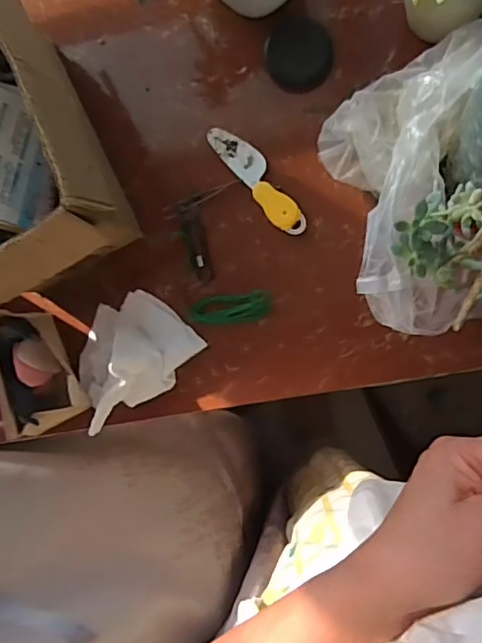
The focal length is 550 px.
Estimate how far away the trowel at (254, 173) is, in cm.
52.8
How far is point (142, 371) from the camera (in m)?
0.505
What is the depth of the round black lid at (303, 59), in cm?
51.5
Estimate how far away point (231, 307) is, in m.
0.528
